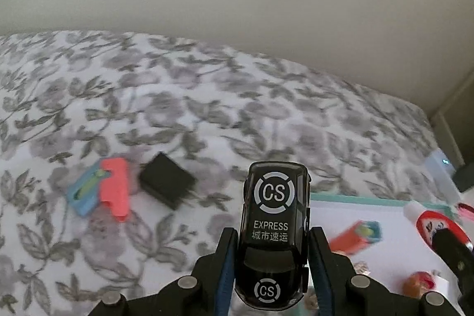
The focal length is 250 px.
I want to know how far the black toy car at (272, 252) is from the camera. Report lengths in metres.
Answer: I'd estimate 0.099 metres.
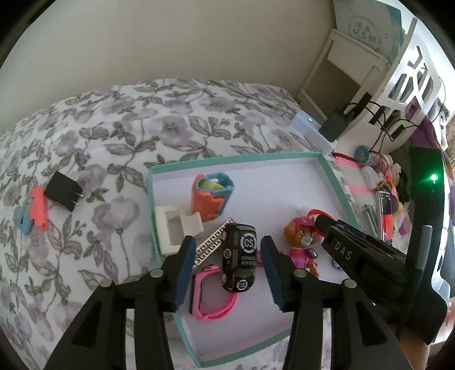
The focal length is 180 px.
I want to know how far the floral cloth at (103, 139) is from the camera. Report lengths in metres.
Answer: I'd estimate 0.221 metres.
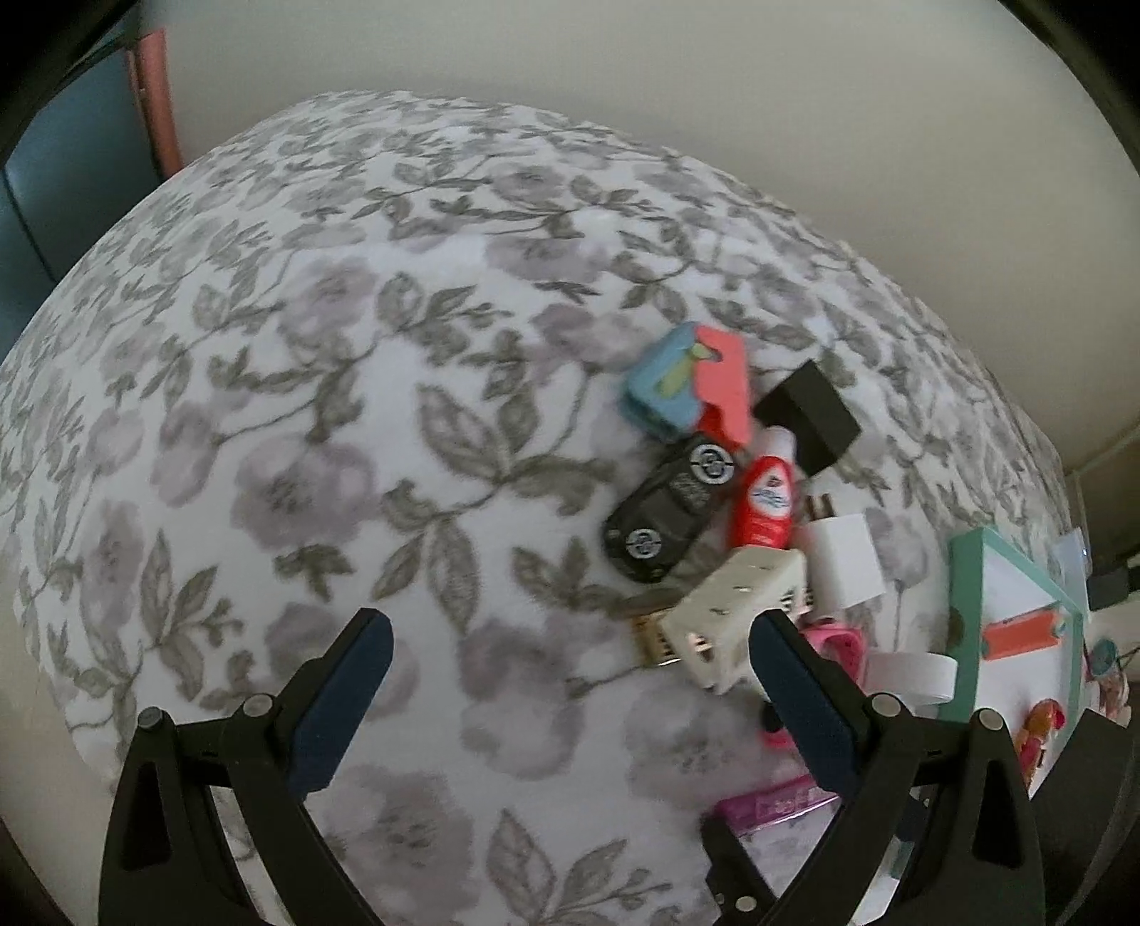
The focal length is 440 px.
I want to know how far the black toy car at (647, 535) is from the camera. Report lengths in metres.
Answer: I'd estimate 0.160 metres.
